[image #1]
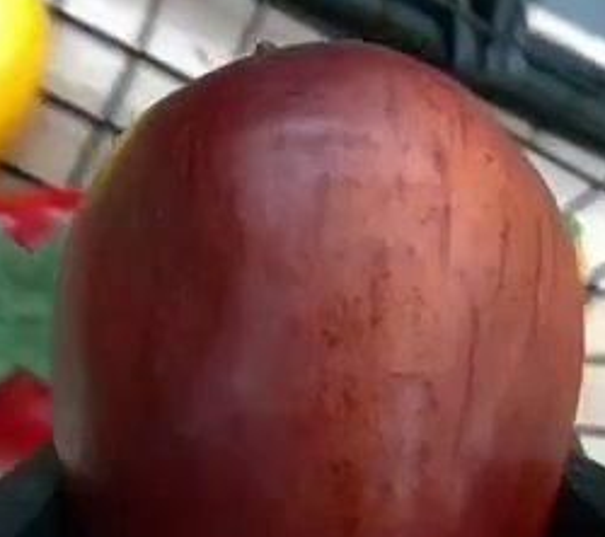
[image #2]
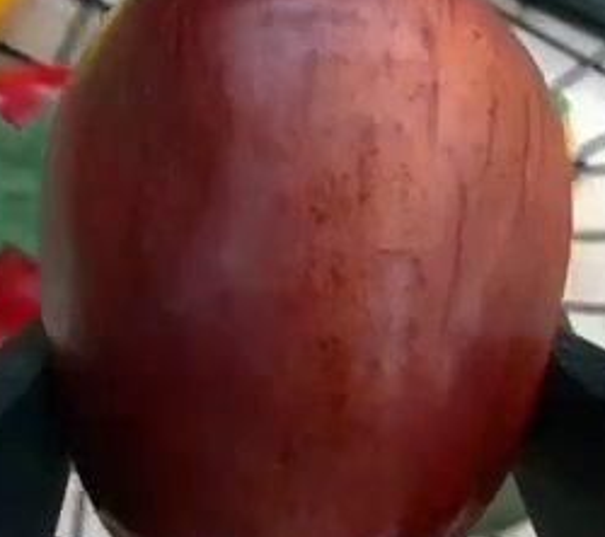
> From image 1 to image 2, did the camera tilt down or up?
down
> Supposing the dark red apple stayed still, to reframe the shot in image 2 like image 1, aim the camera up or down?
up
